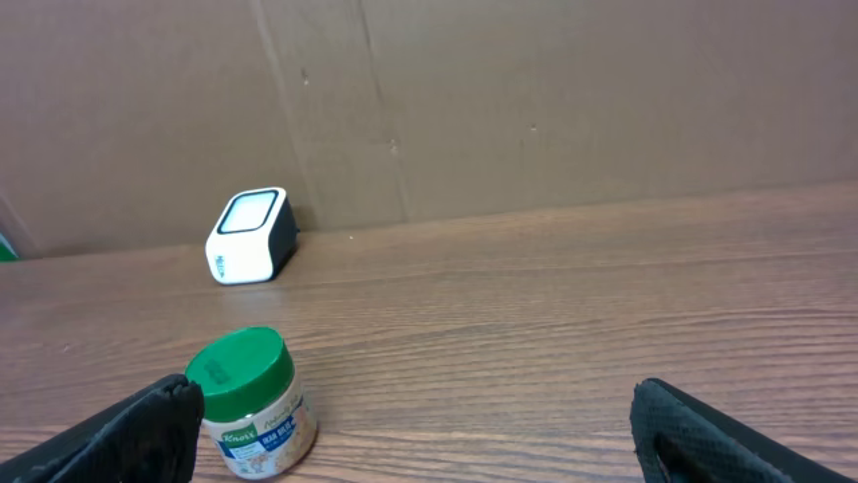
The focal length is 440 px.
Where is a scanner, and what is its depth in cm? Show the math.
Position in the image: (251, 238)
Endpoints: (205, 244), (298, 229)
Apparent span = √((298 − 205)² + (244 − 229)²) = 94 px
True span ≈ 12.7 cm
Depth = focal length × true span / apparent span = 440 × 12.7 / 94 = 59.4 cm
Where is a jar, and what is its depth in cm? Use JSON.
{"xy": [251, 404], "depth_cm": 26.8}
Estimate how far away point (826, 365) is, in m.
0.30
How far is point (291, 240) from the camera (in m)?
0.63
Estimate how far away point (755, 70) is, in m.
0.50
